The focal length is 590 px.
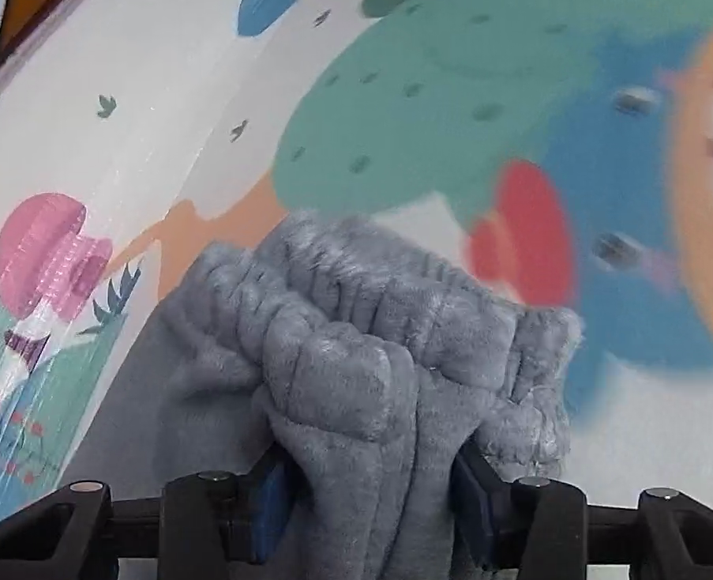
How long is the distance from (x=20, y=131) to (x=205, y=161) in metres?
0.173

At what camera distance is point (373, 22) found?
1.367 feet

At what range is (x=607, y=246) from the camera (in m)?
0.184

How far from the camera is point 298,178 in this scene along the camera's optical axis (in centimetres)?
35.7

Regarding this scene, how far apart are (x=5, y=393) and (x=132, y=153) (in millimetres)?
247

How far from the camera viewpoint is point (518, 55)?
274mm

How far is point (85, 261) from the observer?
0.474 m

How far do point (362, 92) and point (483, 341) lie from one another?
0.283 m

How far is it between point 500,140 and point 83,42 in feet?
1.444

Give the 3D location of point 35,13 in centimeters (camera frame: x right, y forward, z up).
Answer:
(-30.9, 45.9, 26.8)

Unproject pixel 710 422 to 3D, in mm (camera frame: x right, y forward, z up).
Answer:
(94, 133, -34)

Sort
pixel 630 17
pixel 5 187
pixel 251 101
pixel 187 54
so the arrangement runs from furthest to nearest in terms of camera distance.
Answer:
pixel 187 54 > pixel 251 101 > pixel 5 187 > pixel 630 17

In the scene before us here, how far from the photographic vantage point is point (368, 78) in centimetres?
36.8

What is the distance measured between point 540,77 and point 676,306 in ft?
0.470

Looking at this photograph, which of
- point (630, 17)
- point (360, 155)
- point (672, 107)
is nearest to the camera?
point (672, 107)

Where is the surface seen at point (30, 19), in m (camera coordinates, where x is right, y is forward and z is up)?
(-0.311, 0.454, 0.260)

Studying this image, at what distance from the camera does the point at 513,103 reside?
256 millimetres

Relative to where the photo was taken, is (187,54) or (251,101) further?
(187,54)

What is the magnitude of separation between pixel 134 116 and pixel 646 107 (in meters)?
0.467

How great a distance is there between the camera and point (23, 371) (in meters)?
0.430

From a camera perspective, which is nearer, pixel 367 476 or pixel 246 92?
pixel 367 476

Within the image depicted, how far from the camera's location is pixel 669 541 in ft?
0.223

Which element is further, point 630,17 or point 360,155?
point 360,155
